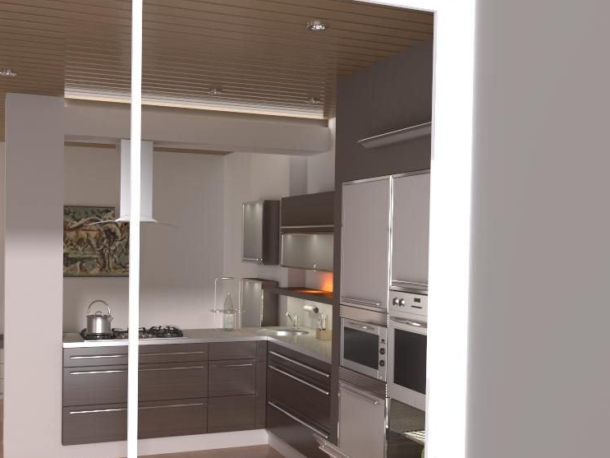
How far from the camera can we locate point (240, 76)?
4587mm

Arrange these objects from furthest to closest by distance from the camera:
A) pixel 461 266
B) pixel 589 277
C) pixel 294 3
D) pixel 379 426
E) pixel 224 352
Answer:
pixel 224 352 > pixel 379 426 > pixel 294 3 > pixel 589 277 > pixel 461 266

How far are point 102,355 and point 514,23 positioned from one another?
3.85 meters

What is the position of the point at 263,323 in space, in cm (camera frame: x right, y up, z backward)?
(-39, -87, -669)

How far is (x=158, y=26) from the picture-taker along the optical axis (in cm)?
354

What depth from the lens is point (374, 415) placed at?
4.15m

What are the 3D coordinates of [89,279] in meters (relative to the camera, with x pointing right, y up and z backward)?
(-2.46, -0.58, -8.20)

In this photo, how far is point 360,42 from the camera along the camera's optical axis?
12.5ft

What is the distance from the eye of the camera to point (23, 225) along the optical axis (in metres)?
5.18

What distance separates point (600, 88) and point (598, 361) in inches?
40.3

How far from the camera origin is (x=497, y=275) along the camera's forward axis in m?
2.60

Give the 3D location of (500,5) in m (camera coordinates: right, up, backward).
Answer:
(0.68, 0.78, -2.61)

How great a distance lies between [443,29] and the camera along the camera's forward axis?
8.48 feet

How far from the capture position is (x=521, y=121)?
8.68 ft

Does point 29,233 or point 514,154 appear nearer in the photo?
point 514,154

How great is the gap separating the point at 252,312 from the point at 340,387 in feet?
8.36

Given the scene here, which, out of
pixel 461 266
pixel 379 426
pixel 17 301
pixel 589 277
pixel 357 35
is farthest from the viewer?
pixel 17 301

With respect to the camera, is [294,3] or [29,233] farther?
[29,233]

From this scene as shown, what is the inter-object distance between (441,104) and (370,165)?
168cm

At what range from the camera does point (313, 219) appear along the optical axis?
5671 millimetres

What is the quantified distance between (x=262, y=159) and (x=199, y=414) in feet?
8.84

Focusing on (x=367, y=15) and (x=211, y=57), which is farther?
(x=211, y=57)

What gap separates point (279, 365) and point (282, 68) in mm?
2342
